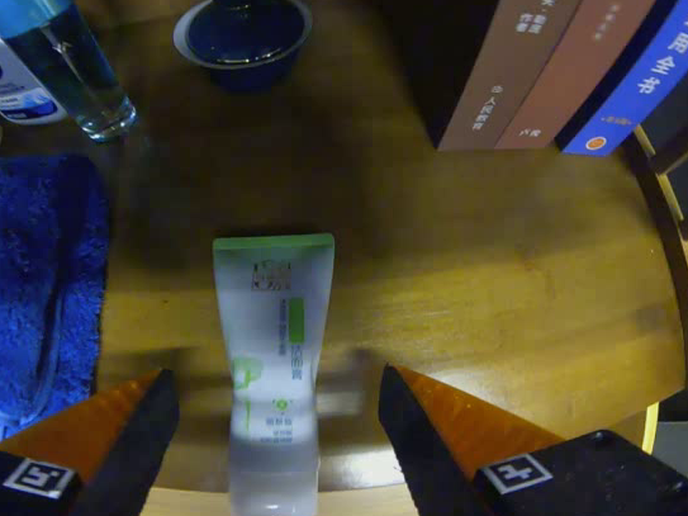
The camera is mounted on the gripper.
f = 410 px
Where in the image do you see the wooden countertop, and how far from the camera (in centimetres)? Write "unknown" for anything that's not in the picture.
<512, 287>, 19.5 cm
